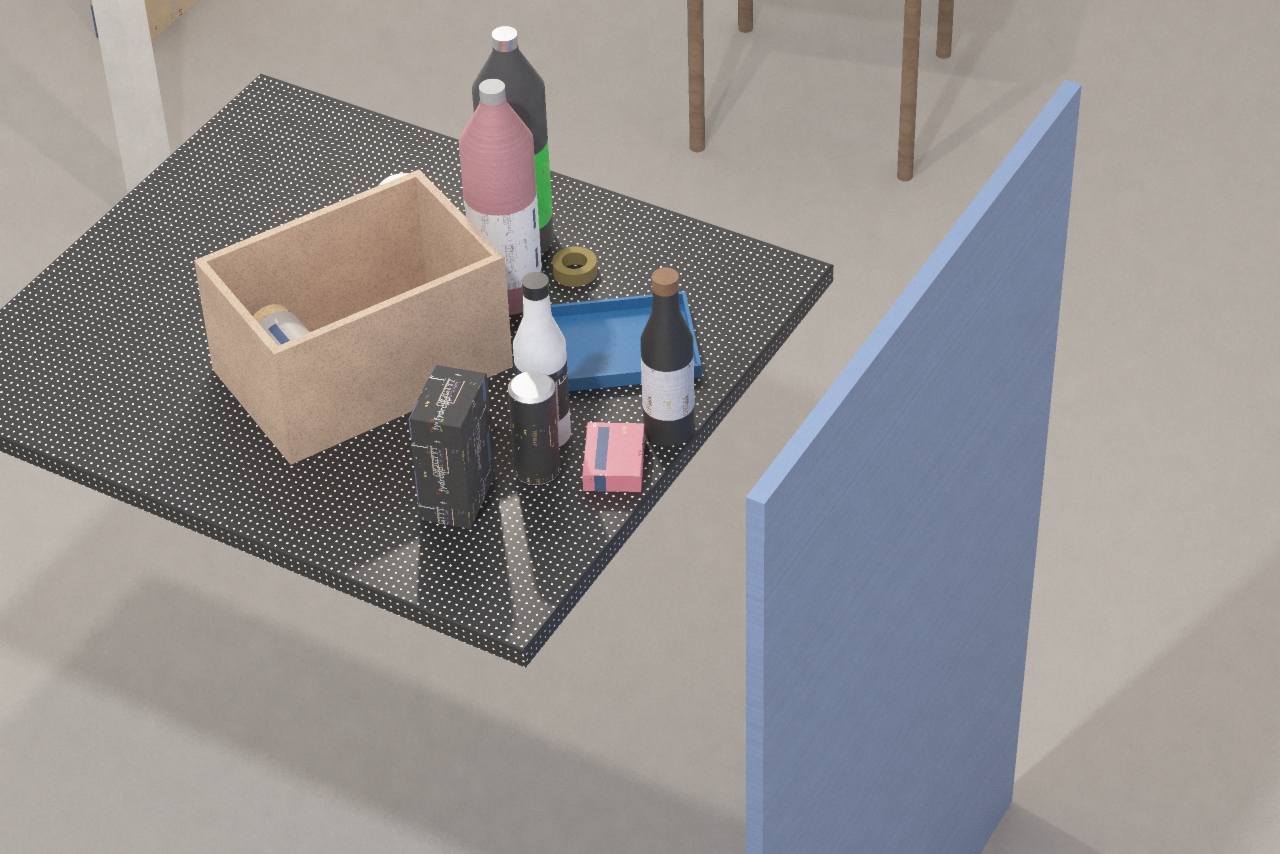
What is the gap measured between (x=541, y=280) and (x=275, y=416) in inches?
14.13

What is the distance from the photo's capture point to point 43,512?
452.0cm

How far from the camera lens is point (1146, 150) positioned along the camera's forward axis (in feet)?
16.83

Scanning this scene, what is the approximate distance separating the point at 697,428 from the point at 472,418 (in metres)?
0.31

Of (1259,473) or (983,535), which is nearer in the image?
(983,535)

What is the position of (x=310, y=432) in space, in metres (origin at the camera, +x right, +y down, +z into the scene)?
(-0.379, 0.006, 3.299)

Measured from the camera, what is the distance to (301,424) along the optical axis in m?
3.28

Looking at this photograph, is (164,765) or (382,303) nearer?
(382,303)

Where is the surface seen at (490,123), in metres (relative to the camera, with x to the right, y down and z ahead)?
(-0.174, -0.352, 3.325)

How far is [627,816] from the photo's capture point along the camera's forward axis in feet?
13.25

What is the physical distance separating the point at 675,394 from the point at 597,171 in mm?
1911

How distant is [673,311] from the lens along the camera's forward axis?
3.20m

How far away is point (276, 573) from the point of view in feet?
14.46

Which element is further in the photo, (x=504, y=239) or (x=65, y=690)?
(x=65, y=690)

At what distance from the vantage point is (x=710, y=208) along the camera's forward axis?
5.04 m

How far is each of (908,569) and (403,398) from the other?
62.5 centimetres

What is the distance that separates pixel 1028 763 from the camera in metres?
4.09

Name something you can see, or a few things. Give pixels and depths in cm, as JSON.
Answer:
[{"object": "bottle", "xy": [502, 185], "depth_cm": 336.0}, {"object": "can", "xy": [534, 427], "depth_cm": 320.9}]
